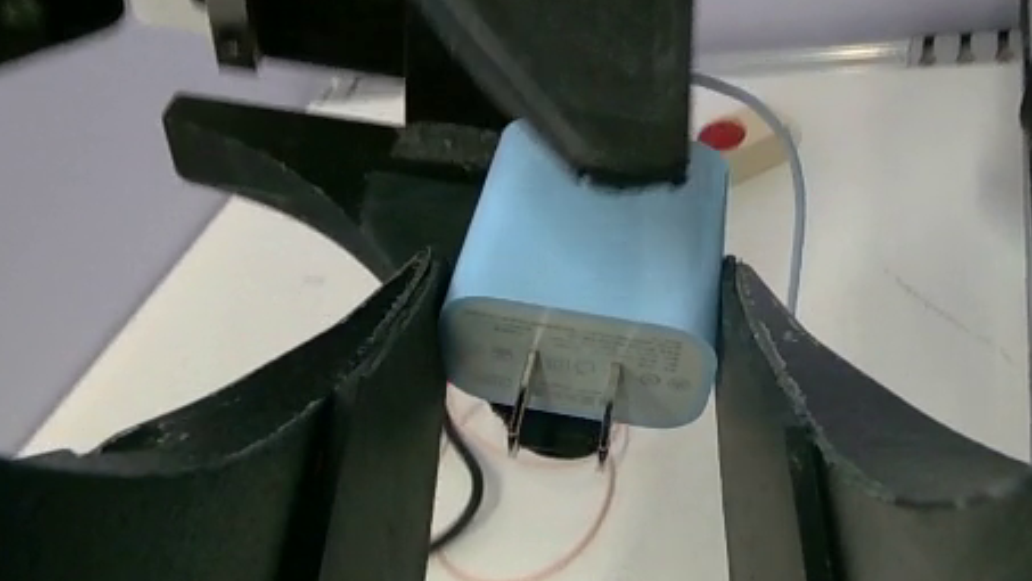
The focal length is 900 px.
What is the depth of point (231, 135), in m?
0.190
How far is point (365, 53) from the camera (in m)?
0.207
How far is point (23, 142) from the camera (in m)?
0.674
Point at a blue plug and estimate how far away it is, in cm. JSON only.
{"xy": [595, 263], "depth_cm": 13.2}
